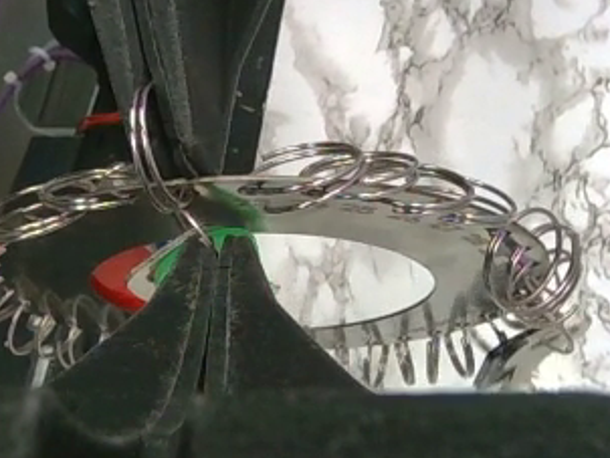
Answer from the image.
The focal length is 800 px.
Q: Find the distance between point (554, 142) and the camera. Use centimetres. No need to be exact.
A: 48 centimetres.
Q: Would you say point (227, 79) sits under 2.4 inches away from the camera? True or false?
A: False.
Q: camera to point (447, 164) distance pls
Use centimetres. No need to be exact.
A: 49 centimetres.
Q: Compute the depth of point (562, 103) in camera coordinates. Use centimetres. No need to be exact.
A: 49 centimetres.
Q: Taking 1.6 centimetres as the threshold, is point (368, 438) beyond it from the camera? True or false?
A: True.
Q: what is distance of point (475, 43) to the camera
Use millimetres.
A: 527 millimetres.
